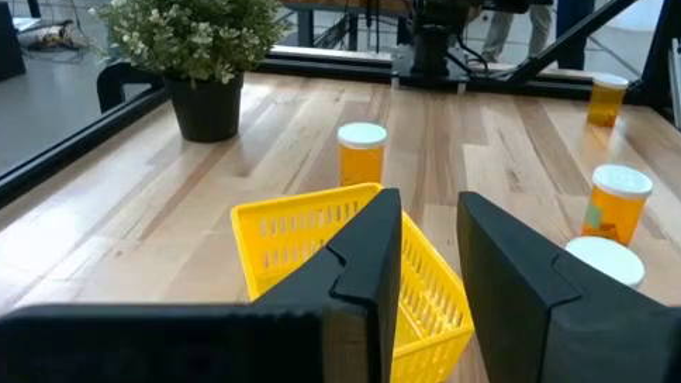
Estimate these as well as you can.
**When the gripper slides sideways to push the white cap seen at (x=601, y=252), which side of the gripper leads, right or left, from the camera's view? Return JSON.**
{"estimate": "right"}

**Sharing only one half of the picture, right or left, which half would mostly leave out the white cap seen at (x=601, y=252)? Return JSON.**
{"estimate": "left"}

